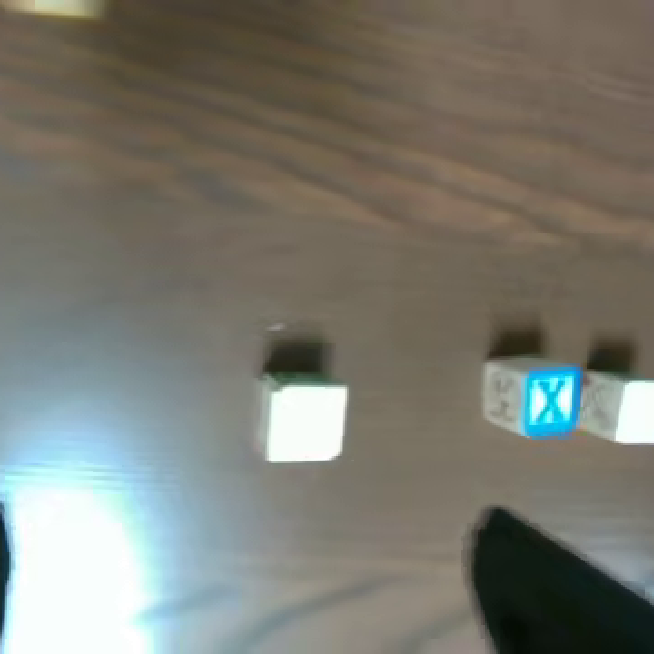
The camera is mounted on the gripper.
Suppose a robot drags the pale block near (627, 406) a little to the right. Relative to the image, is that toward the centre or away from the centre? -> Away from the centre
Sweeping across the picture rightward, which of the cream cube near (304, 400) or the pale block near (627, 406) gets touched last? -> The pale block
